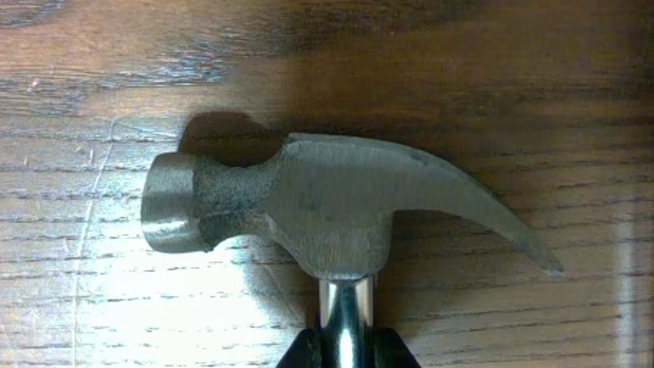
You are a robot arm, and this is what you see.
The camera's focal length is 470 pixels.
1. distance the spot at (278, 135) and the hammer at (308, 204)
16 mm
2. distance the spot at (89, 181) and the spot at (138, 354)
39 mm
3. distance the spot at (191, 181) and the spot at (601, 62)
70 mm
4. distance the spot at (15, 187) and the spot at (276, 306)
54 mm
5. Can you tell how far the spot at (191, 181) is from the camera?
74 mm
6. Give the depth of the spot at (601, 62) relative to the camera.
76 mm
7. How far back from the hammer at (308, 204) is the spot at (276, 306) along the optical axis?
22 mm
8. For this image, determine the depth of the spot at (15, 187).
88 mm
